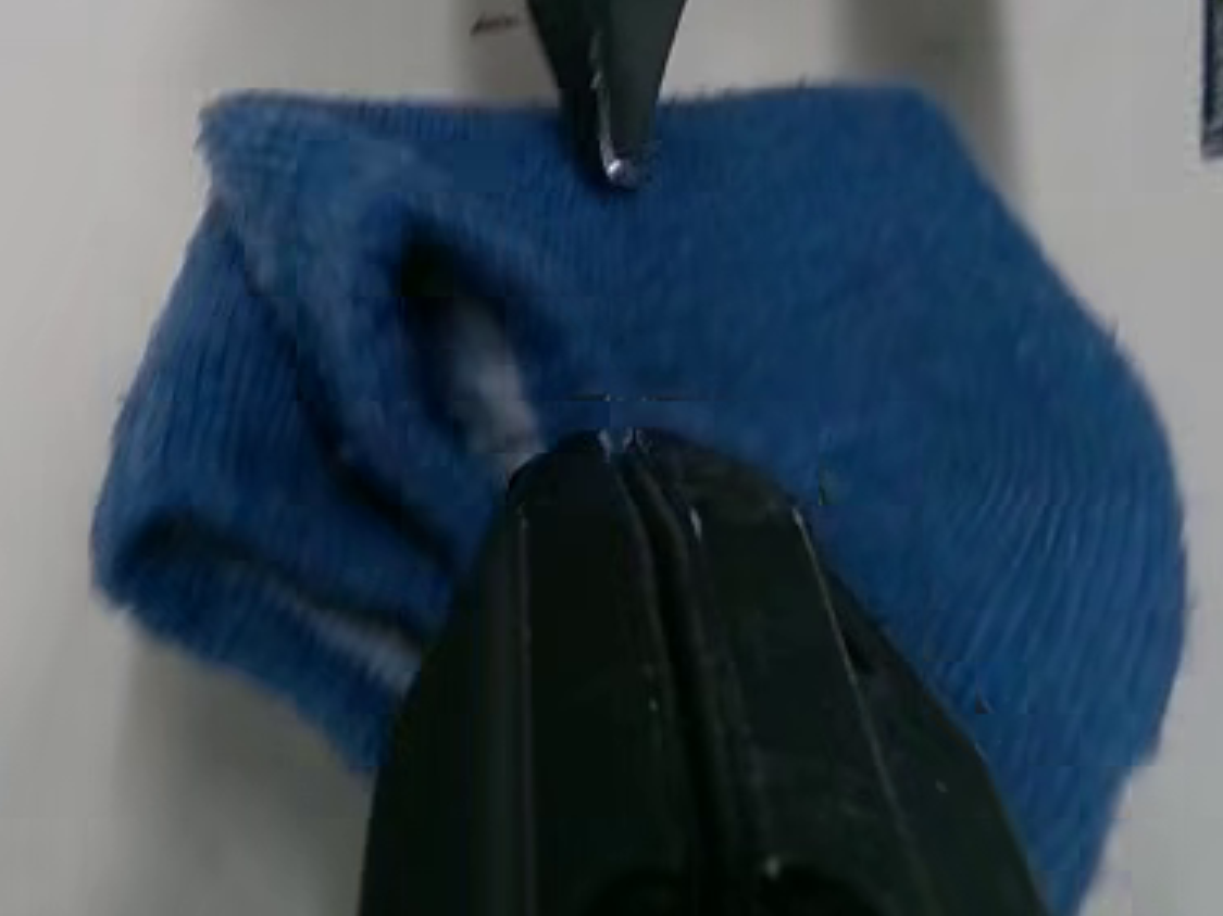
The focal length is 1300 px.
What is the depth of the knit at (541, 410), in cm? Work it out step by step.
Physical span ≈ 8.5 cm
Edges: (157, 326), (1183, 551)
Span in pixels = √((1183 - 157)² + (551 - 326)²) = 1050 px
Distance = focal length × physical span / span in pixels = 1300 × 8.5 / 1050 = 10.5 cm
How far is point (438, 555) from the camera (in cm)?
10.1
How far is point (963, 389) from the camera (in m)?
0.112
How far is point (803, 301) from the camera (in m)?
0.118
